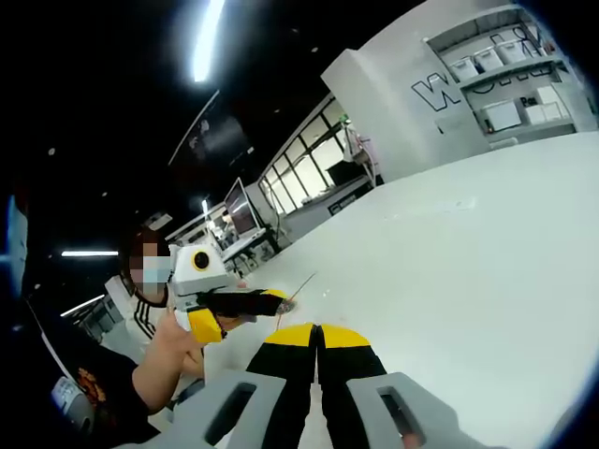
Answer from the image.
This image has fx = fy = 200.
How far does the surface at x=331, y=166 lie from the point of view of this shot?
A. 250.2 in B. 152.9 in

B

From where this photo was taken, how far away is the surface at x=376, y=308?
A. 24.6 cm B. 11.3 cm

A

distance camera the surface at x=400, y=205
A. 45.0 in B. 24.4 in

B

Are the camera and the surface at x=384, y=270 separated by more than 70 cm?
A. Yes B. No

B

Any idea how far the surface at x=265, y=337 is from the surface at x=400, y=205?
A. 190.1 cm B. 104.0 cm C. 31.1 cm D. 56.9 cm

D

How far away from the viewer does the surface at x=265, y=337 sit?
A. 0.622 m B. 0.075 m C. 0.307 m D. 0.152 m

C

